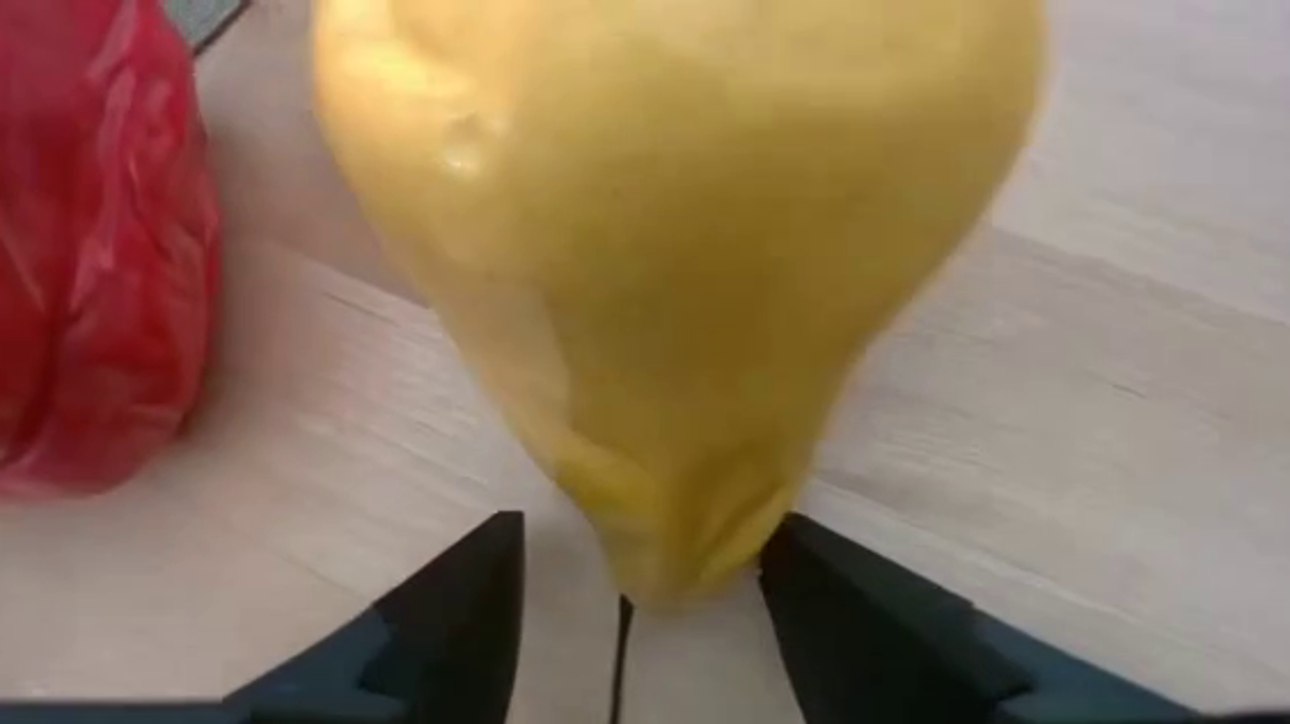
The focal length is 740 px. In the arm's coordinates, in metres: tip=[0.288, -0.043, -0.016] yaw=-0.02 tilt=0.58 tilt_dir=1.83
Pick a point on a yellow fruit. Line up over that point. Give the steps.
Yellow fruit: pixel (672, 182)
Spot straight below the gripper: (661, 539)
Offset right in the picture ≈ 0.005 m
Offset up in the picture ≈ 0.032 m
Picture right, in the arm's axes = (cos(yaw), sin(yaw)) = (cos(-0.02), sin(-0.02)) = (1.000, -0.020)
Picture up, in the arm's axes = (-sin(yaw), cos(yaw)) = (0.020, 1.000)
Move = offset right * picture right + offset up * picture up = 0.005 * (1.000, -0.020) + 0.032 * (0.020, 1.000) = (0.006, 0.032) m
Target = tip + move = (0.288, -0.043) + (0.006, 0.032) = (0.294, -0.011) m
Length of the move = sqrt(0.006^2 + 0.032^2) = 0.033 m
Already lined up (within 0.02 m)? 0.033 >= 0.02, so no
